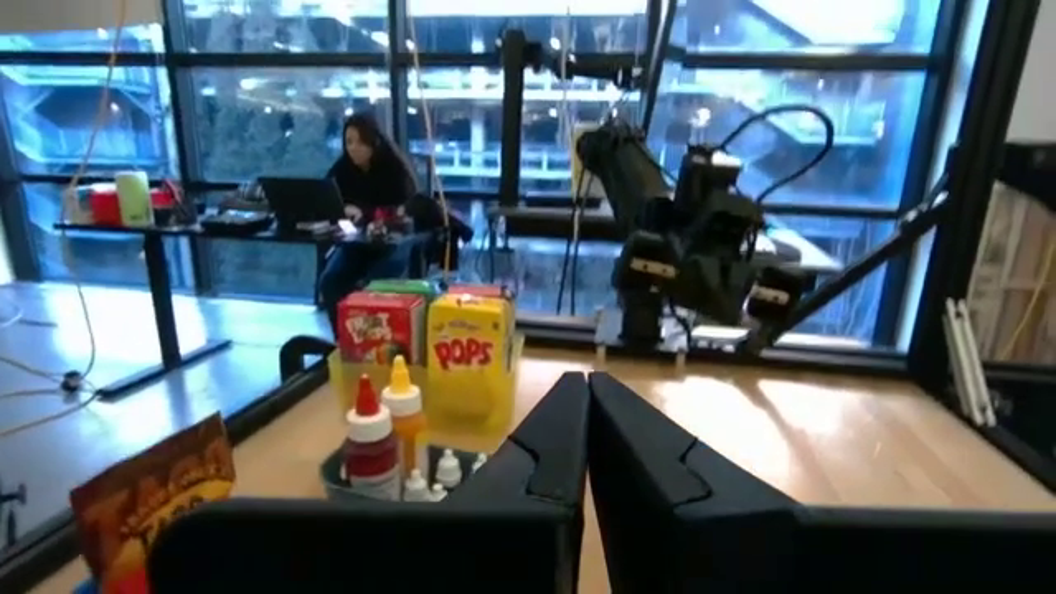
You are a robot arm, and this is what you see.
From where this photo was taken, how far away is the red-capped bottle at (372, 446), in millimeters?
That's 340 millimeters.

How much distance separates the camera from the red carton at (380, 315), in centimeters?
It's roughly 50.8 centimeters from the lens.

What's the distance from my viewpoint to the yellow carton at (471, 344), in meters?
The yellow carton at (471, 344) sits about 0.513 meters away.

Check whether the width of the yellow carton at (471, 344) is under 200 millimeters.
yes

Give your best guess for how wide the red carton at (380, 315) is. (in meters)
Roughly 0.082 meters.

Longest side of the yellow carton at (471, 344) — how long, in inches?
About 5.3 inches, I think.

